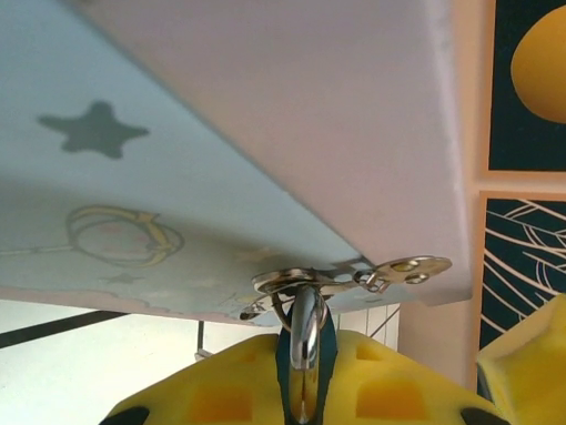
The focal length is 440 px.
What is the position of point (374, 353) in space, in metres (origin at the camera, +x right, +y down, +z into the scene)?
(0.017, 0.026, 0.082)

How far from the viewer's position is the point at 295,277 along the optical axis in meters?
0.080

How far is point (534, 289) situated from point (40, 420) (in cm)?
65.3

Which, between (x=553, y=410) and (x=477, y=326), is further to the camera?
(x=477, y=326)

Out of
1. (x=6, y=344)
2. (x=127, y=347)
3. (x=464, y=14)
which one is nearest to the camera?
(x=6, y=344)

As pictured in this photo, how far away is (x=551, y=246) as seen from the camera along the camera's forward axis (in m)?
0.609

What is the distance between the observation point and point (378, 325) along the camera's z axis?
517mm

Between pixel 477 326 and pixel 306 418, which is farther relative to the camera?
pixel 477 326

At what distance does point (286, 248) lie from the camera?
0.231ft

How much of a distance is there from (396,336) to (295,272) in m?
0.598

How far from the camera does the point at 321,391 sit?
7.4 centimetres

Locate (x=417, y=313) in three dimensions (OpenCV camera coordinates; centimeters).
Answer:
(21.1, 15.7, 68.3)

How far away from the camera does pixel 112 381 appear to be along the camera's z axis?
0.151 m

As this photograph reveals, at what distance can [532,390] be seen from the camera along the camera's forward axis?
0.117 m

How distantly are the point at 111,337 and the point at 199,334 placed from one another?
2.00 inches

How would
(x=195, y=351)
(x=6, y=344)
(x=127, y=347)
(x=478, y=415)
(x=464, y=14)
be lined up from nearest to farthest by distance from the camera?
1. (x=478, y=415)
2. (x=6, y=344)
3. (x=127, y=347)
4. (x=195, y=351)
5. (x=464, y=14)

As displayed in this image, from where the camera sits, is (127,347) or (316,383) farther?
(127,347)

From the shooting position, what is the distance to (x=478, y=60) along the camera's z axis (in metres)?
0.650

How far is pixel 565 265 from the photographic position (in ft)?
1.971

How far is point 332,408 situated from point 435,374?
20 millimetres

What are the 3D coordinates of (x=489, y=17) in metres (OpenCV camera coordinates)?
(0.316, -0.298, 0.645)

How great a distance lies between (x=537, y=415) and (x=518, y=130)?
0.604 m
